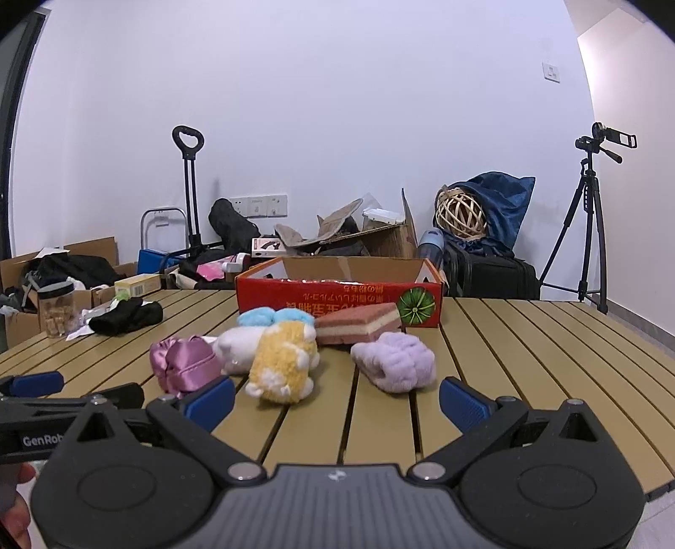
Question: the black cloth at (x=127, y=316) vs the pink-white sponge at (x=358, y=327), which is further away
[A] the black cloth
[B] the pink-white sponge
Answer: A

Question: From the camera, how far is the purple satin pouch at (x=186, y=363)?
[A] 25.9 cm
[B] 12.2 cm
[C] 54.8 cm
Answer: A

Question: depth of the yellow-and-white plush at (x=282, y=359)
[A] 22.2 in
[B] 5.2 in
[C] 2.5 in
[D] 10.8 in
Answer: D

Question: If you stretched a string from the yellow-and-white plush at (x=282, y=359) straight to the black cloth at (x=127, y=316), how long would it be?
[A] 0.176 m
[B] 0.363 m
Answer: B

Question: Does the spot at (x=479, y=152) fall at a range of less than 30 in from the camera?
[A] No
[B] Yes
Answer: A

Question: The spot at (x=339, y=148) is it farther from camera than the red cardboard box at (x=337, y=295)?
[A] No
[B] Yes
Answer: B

